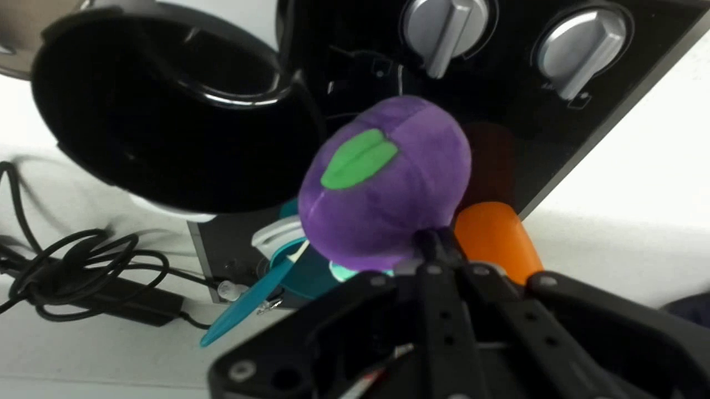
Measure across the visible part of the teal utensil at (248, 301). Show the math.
True size ≈ 8.3 cm
Edges: (200, 345), (302, 254)
Apparent size = √((302 - 200)² + (345 - 254)²) = 137 px
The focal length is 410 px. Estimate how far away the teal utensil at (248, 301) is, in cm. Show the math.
Distance = focal length · true size / apparent size = 410 · 8.3 / 137 = 24.8 cm
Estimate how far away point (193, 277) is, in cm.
48.4
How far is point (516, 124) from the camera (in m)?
0.268
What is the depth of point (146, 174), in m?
0.207
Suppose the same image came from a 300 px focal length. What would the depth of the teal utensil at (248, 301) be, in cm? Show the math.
Distance = focal length · true size / apparent size = 300 · 8.3 / 137 = 18.2 cm
